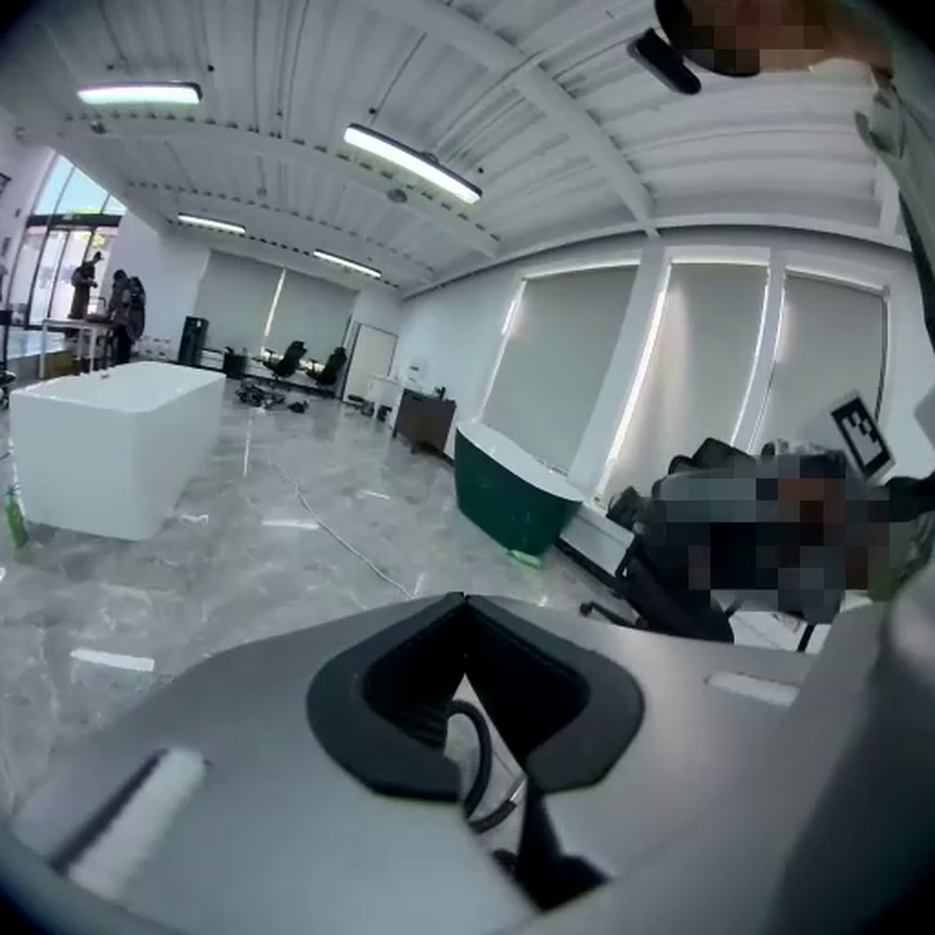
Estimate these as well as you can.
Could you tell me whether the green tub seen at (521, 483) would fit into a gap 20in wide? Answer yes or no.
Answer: no
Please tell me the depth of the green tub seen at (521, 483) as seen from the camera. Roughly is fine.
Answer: The depth is 174cm.
